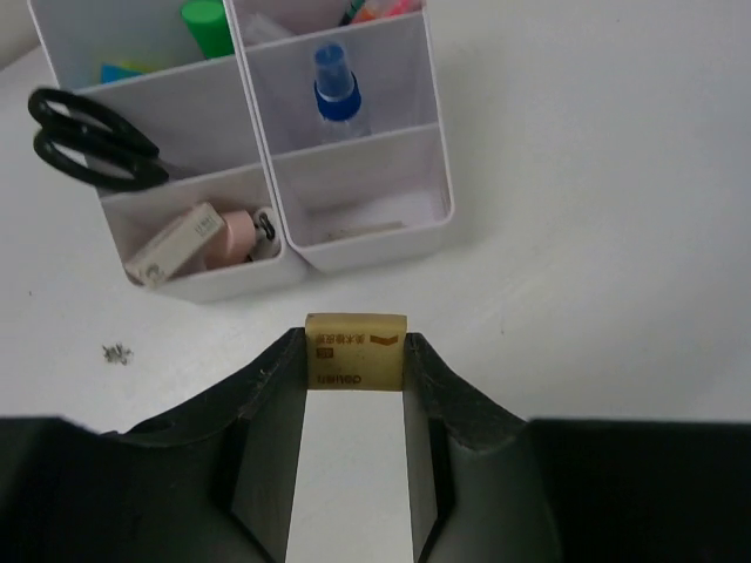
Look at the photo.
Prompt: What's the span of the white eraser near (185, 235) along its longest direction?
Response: Approx. 2.1 inches.

